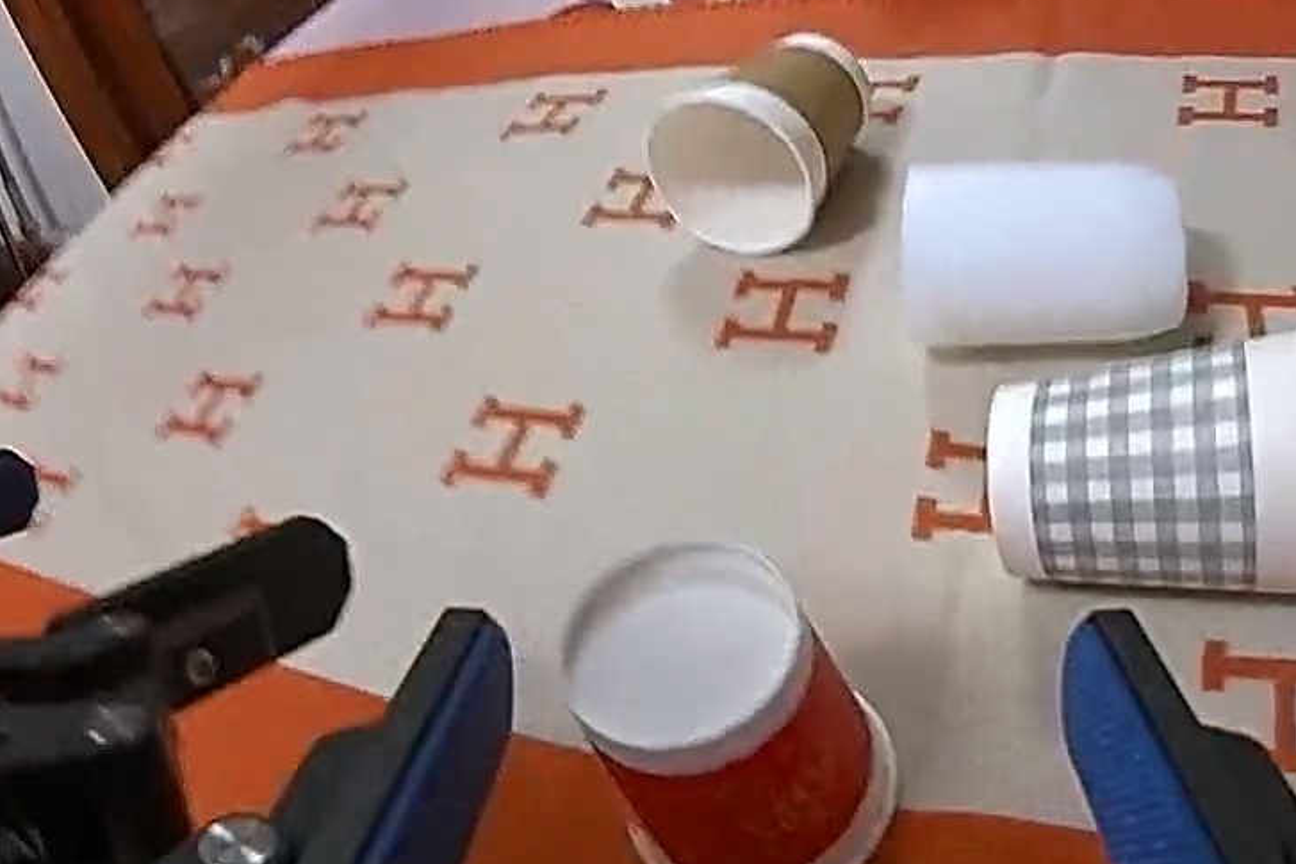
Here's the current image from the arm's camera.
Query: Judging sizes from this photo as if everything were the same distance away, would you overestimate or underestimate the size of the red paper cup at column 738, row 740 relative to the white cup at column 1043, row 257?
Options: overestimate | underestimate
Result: overestimate
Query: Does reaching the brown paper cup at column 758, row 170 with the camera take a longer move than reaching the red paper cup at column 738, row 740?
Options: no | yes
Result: yes
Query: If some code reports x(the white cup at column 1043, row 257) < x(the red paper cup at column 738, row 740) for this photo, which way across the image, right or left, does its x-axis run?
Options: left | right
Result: left
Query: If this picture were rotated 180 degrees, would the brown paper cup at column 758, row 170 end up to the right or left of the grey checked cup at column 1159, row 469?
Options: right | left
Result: right
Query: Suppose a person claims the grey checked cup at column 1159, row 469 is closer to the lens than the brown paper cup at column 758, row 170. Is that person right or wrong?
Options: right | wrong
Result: right
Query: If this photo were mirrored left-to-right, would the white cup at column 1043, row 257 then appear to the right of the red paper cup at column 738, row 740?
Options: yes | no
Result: no
